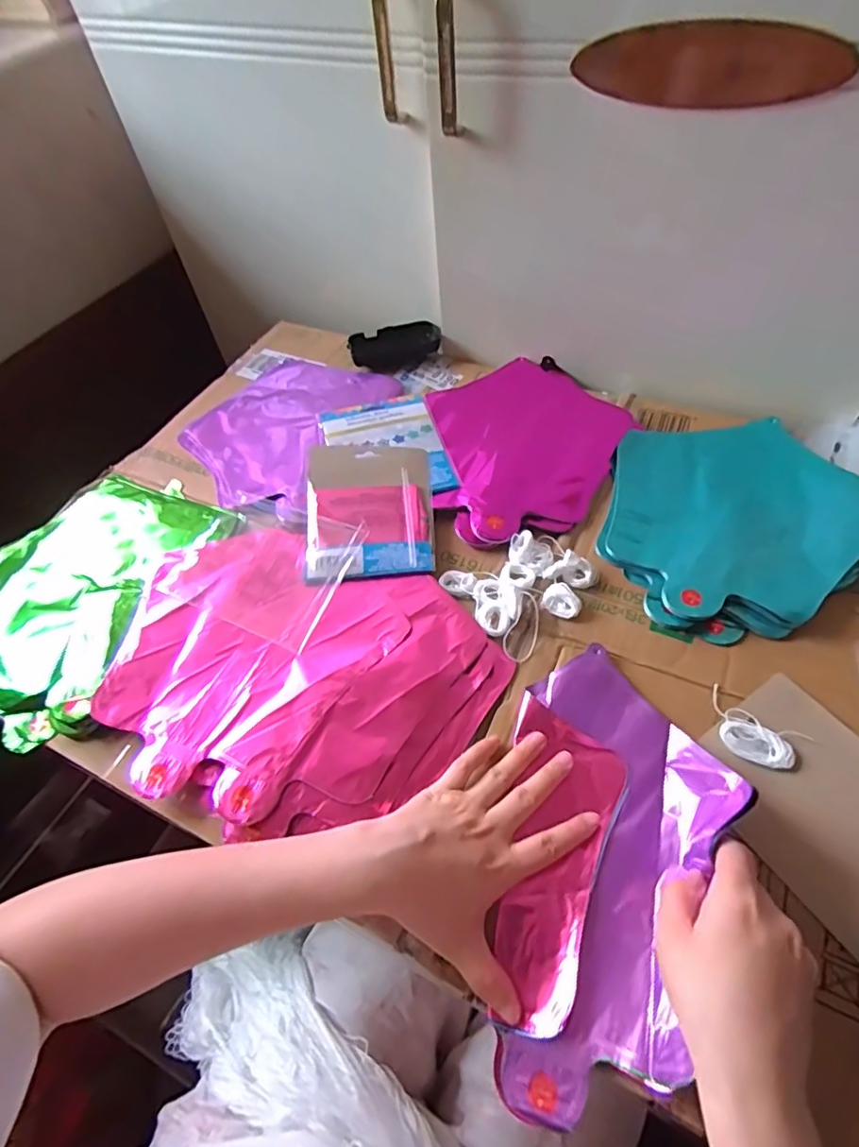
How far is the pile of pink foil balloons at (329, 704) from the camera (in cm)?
43.3
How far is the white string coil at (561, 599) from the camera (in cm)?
45.5
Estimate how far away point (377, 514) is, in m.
0.502
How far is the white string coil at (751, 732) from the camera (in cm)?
38.7
